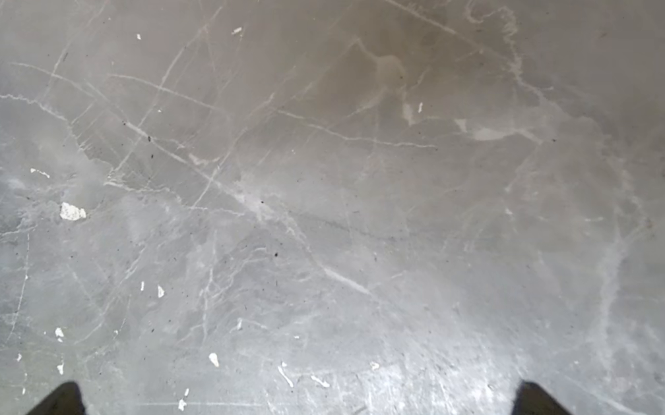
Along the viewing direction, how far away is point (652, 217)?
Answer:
0.161 m
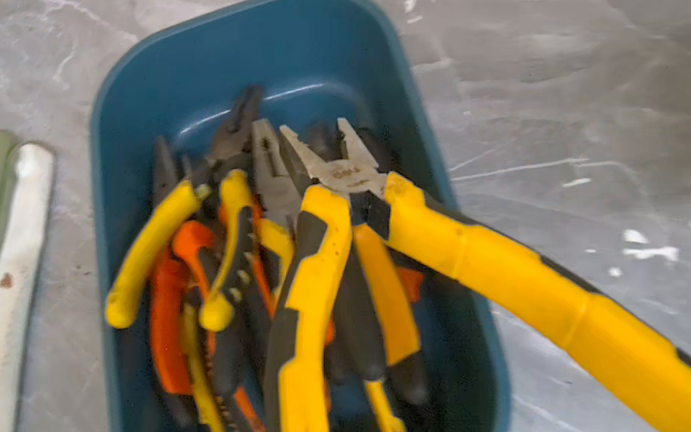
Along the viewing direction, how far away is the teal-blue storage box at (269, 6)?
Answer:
0.264 m
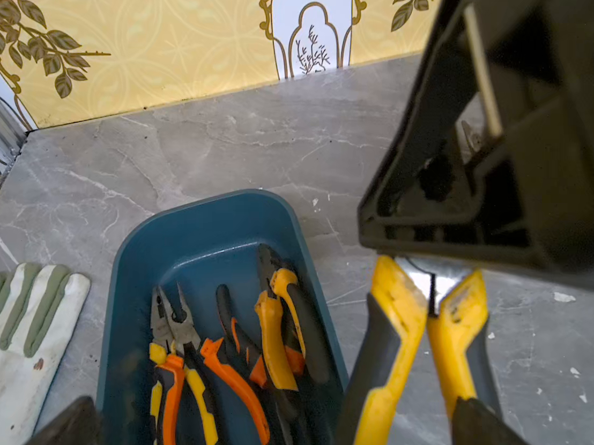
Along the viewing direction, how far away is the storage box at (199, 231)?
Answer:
0.350 m
